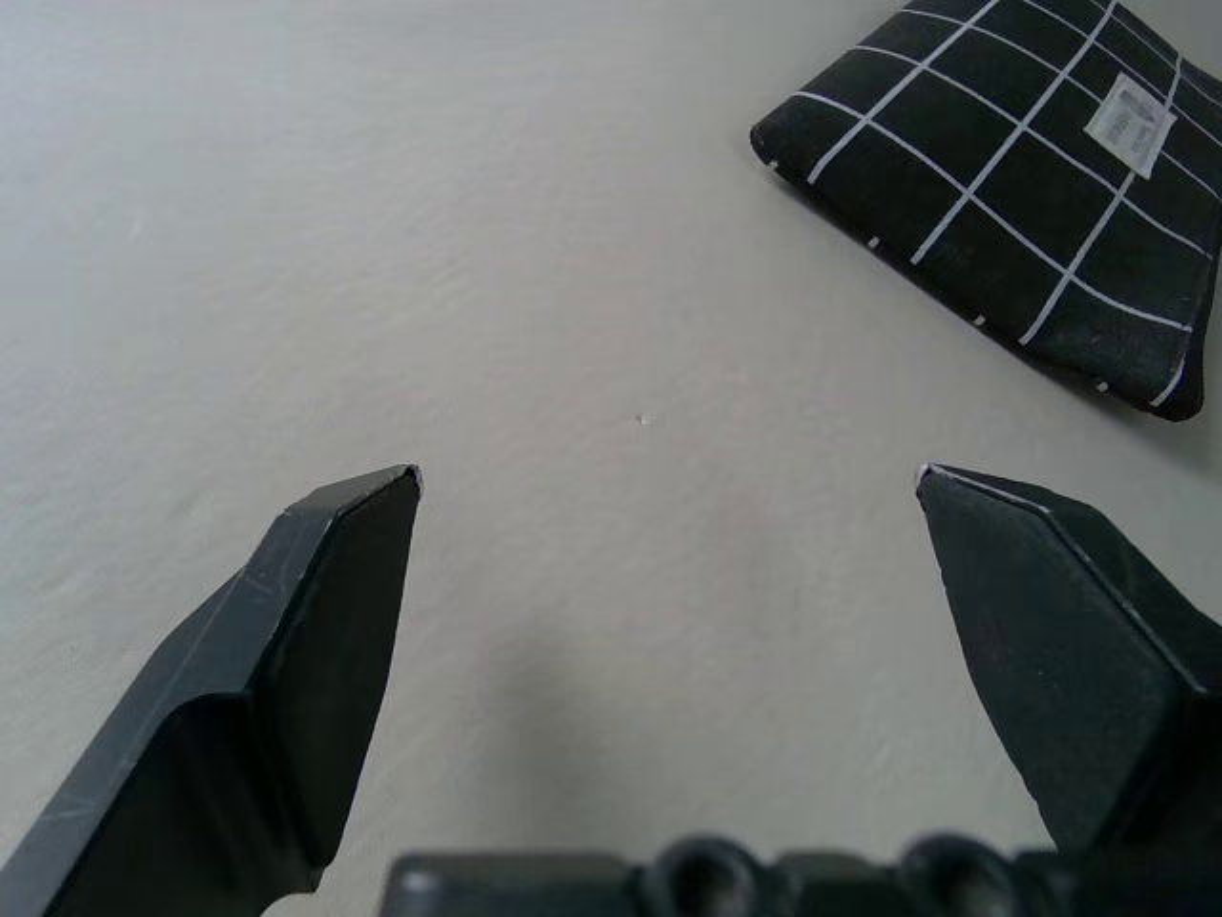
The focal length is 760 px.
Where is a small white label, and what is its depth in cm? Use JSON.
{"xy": [1131, 125], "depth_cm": 25.7}
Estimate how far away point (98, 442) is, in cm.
13.3
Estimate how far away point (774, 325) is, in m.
0.192
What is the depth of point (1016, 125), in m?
0.237
